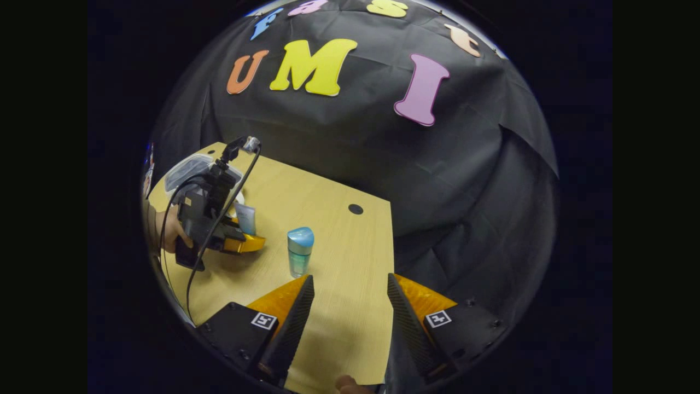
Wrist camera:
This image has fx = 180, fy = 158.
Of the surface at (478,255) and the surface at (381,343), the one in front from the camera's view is the surface at (381,343).
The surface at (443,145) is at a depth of 59 cm.
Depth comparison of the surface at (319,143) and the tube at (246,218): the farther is the surface at (319,143).
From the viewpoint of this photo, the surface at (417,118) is 54 cm away.
